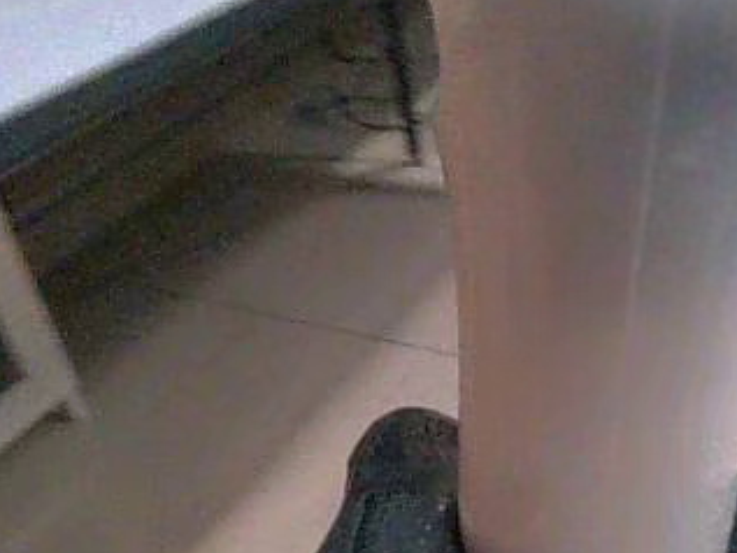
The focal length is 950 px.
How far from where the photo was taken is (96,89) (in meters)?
0.422

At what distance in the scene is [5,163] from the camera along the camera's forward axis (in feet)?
1.293

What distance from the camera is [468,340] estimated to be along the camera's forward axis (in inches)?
2.38

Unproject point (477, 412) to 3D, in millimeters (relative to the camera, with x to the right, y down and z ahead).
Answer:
(7, 9, 62)

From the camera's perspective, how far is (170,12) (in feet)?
1.546

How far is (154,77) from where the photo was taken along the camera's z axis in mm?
449

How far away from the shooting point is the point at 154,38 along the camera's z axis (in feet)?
1.462

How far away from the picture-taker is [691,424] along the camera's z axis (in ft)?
0.183

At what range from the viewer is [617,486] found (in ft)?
0.189

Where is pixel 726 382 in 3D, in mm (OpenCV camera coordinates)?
(22, 6, 56)

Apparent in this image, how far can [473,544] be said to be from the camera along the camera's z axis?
6.7 cm

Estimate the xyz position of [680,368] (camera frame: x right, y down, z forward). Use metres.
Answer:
(0.018, 0.005, 0.054)
